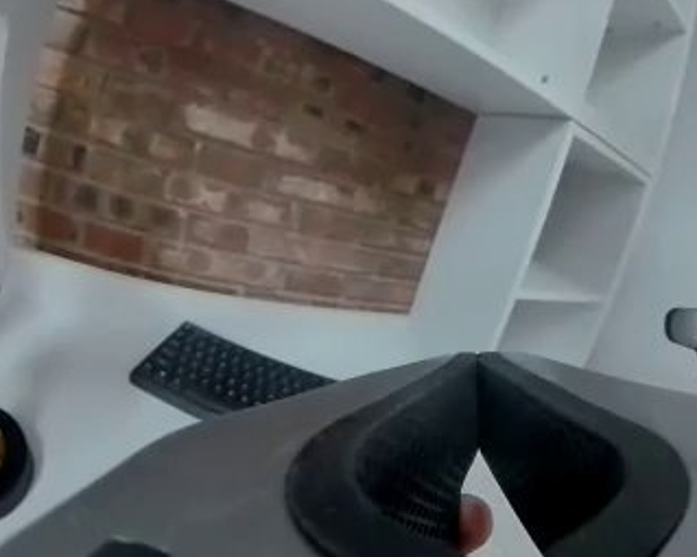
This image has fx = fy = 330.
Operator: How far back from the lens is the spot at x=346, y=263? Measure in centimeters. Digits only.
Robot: 68.3
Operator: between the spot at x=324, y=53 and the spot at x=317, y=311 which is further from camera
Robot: spot at x=317, y=311
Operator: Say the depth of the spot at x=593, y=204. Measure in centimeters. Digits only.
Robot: 53.3
